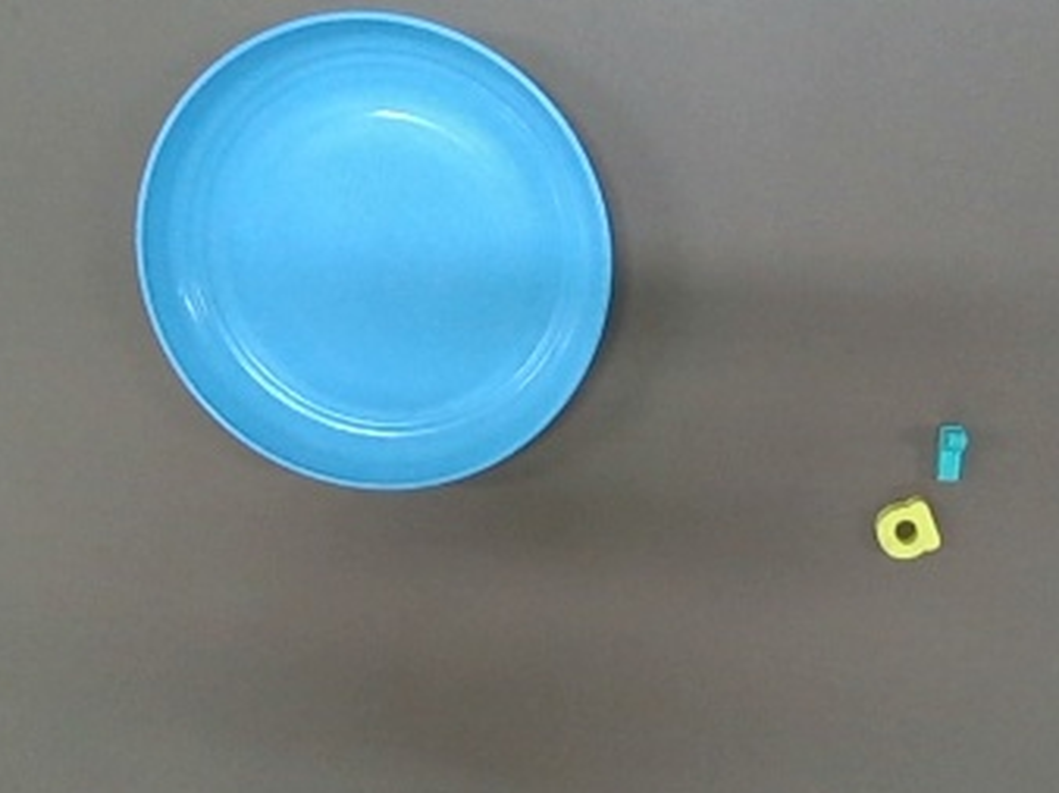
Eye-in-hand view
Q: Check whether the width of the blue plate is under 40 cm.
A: yes
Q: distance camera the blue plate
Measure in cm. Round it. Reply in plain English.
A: Looks like 52 cm.
